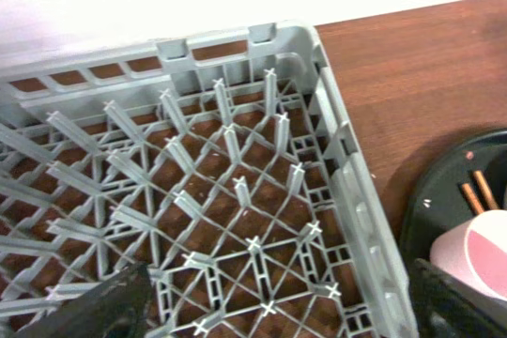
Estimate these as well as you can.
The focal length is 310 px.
The pink cup seen at 489,252 is located 275 millimeters from the end effector's fingertips.
